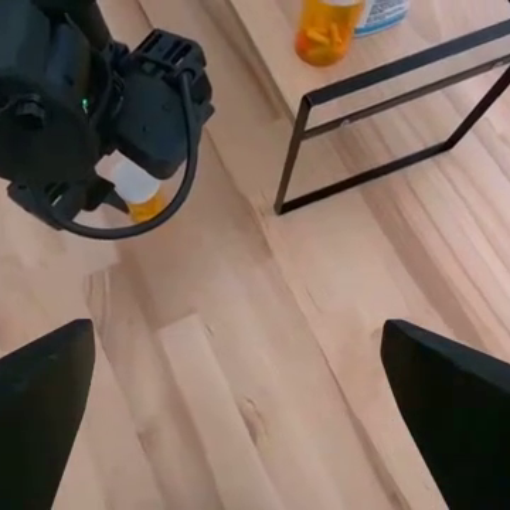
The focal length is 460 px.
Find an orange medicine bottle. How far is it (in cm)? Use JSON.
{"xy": [319, 33], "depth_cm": 32.2}
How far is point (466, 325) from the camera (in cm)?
42.9
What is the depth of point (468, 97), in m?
0.50
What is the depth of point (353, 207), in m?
0.47
